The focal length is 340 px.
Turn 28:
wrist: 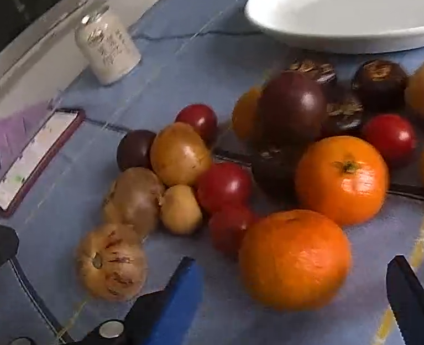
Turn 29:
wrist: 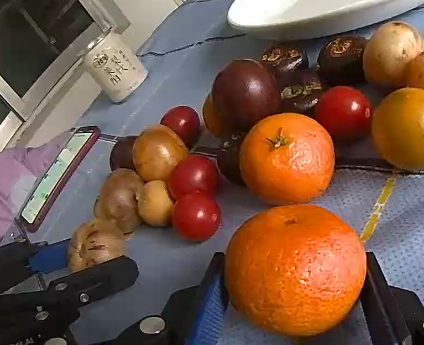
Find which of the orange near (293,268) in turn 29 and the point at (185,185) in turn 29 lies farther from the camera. The point at (185,185) in turn 29, it's more distant.
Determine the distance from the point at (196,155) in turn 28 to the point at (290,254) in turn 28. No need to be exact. About 101 millimetres apart.
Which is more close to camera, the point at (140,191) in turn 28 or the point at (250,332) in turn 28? It looks like the point at (250,332) in turn 28 is nearer.
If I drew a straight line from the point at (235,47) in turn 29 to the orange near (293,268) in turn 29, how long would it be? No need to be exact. That's roughly 307 millimetres.
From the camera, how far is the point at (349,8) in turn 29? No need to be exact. Its depth is about 193 millimetres.
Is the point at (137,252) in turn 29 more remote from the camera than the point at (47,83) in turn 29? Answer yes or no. no
